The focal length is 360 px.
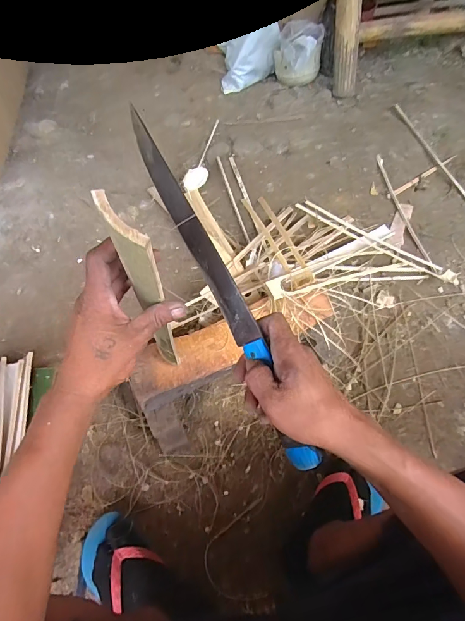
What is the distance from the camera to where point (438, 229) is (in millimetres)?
1088

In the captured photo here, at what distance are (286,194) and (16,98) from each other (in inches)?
37.08

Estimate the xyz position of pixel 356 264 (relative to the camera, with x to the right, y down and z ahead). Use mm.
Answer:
(333, -125, 979)

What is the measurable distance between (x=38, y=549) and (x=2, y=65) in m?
1.37

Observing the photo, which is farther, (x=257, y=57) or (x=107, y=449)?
(x=257, y=57)

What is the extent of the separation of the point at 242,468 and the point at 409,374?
0.45m

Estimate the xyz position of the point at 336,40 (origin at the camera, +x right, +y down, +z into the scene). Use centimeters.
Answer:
(36.4, -94.3, 127.0)

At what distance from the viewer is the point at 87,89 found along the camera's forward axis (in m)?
1.27

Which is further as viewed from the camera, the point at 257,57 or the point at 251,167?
the point at 257,57

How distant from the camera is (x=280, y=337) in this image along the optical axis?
1.073ft

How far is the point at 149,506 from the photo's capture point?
65.8 cm

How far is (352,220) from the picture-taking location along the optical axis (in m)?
1.09

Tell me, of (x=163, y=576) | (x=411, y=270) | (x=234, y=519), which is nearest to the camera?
(x=163, y=576)

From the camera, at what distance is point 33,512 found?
0.840ft

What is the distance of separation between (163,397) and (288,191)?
767 millimetres

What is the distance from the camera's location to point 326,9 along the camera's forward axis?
1.33m

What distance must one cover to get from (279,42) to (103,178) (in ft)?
2.68

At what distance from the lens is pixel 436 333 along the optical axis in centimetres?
90.5

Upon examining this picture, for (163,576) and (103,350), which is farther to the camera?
(163,576)

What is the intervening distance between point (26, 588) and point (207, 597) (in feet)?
1.52

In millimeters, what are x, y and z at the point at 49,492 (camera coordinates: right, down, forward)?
(-135, 134, 268)

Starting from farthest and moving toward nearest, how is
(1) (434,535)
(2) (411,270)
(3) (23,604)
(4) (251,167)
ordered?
(4) (251,167) → (2) (411,270) → (1) (434,535) → (3) (23,604)

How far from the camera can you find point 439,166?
1.22 metres
